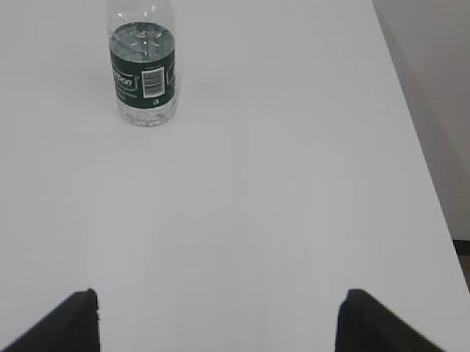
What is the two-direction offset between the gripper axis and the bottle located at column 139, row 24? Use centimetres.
5.8 to the left and 5.3 up
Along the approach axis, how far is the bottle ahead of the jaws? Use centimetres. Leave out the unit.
32.3
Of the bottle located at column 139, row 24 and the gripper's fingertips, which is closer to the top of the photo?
the bottle located at column 139, row 24
